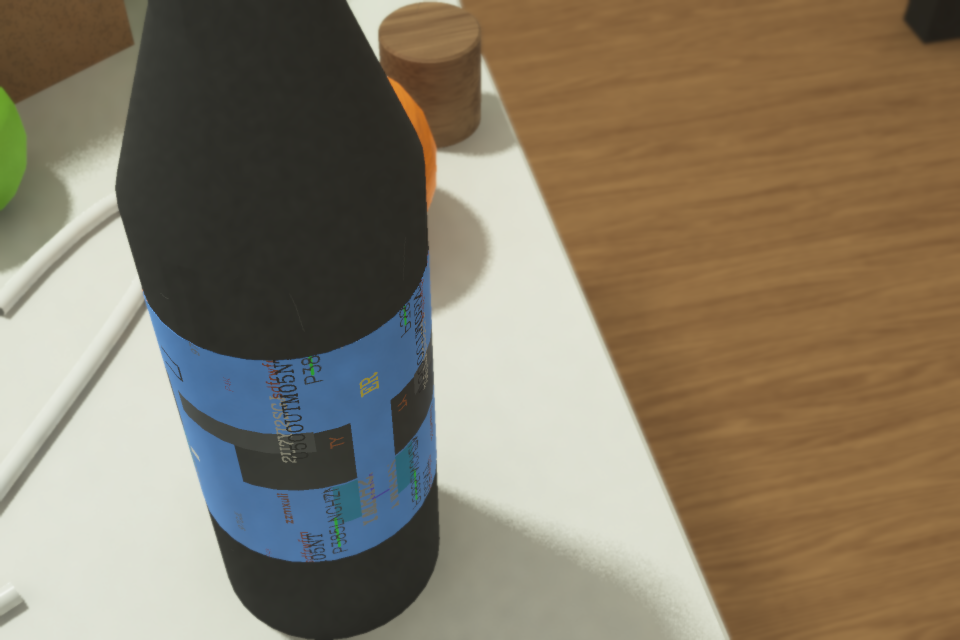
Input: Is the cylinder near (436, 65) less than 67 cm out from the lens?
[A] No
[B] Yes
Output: B
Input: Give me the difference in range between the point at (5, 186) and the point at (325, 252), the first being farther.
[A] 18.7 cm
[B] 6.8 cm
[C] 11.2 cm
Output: A
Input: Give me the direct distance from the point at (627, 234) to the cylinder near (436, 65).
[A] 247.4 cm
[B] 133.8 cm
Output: B
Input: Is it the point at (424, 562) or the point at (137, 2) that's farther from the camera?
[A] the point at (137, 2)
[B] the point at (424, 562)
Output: A
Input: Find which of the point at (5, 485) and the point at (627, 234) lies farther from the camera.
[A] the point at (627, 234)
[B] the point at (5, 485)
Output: A
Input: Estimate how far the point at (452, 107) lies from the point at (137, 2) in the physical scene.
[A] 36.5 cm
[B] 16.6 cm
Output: B
